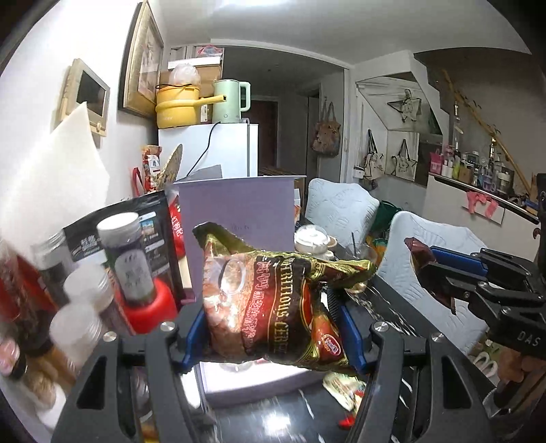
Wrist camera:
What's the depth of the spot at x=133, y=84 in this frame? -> 18.6 in.
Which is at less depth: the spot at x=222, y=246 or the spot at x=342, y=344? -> The spot at x=342, y=344.
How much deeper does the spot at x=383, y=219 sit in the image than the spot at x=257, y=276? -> 75.0 in.
